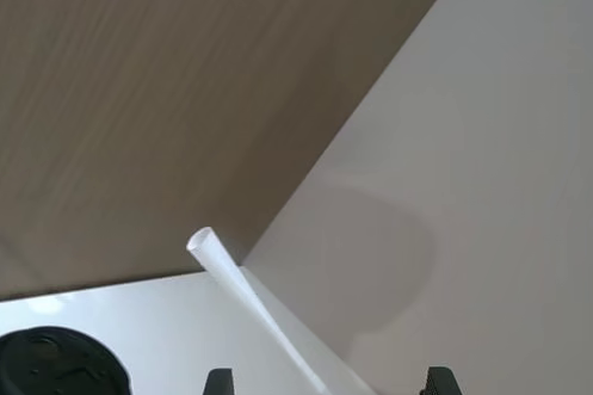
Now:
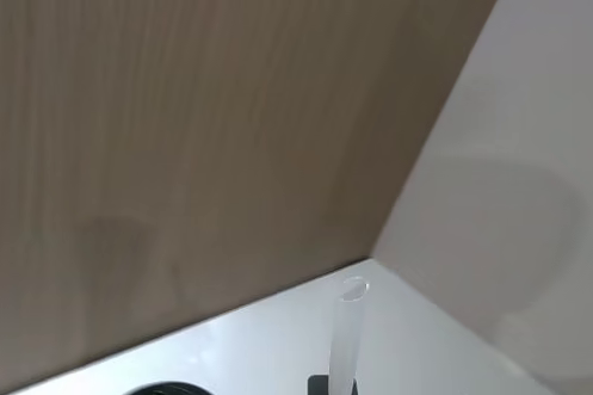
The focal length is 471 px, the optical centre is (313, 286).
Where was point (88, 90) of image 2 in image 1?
[67, 38]
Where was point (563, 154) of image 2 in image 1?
[471, 187]
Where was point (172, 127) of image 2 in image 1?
[137, 96]
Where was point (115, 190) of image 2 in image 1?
[69, 148]
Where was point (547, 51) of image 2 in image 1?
[463, 98]
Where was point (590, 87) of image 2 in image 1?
[496, 134]
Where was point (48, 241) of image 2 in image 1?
out of view
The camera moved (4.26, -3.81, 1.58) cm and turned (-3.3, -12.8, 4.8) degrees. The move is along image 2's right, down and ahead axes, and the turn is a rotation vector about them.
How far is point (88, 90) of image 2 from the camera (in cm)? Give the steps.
In image 1: (67, 38)
Lens distortion: small
Without the rotation = (67, 38) rotated by (3.3, 12.8, -4.8) degrees = (165, 43)
Parallax in x = 165 - 88 = 77 px
Pixels from centre = 165 - 313 = -148 px
Depth = (focal length · move right - pixels from centre · move ahead) / parallax = (471 · 4.26 - (-148) · 1.58) / 77 = (2006.46 - (-233.84)) / 77 = 2240.3 / 77 = 29.1 cm
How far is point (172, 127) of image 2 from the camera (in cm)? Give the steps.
In image 1: (137, 96)
Lens distortion: small
Without the rotation = (137, 96) rotated by (3.3, 12.8, -4.8) degrees = (231, 87)
Parallax in x = 231 - 172 = 59 px
Pixels from centre = 231 - 313 = -82 px
Depth = (focal length · move right - pixels from centre · move ahead) / parallax = (471 · 4.26 - (-82) · 1.58) / 59 = (2006.46 - (-129.56)) / 59 = 2136.02 / 59 = 36.2 cm
